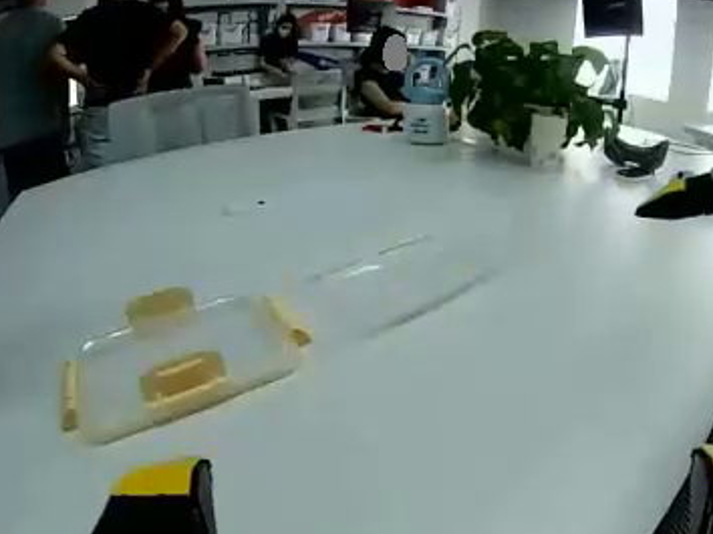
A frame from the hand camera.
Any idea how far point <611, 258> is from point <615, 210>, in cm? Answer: Roughly 20.9 centimeters.
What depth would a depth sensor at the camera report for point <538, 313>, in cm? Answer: Roughly 33.8 centimeters.
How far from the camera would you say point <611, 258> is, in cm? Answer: Roughly 42.3 centimeters.
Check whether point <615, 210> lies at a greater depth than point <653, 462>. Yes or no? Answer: Yes.
